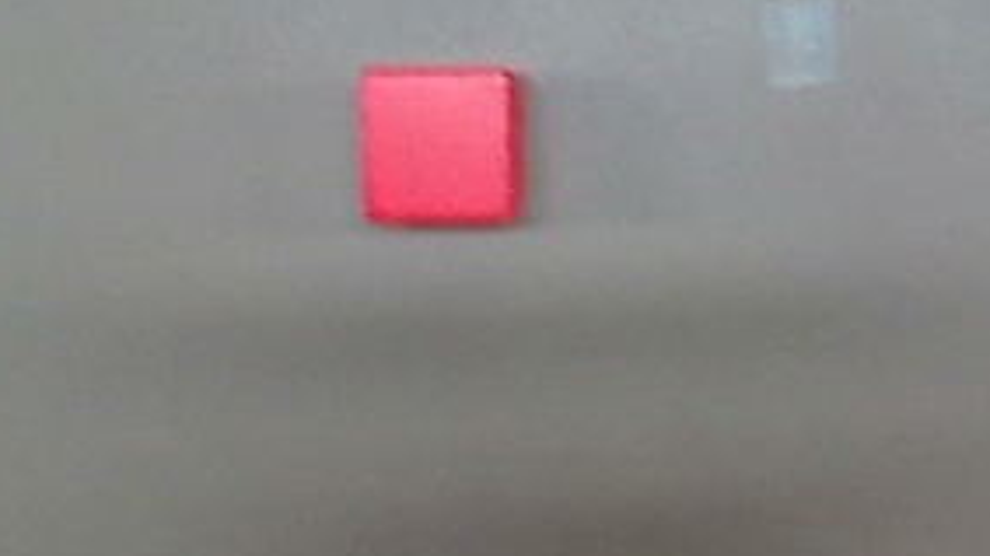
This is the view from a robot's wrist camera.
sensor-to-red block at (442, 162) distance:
17.2 in
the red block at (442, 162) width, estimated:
2.0 in
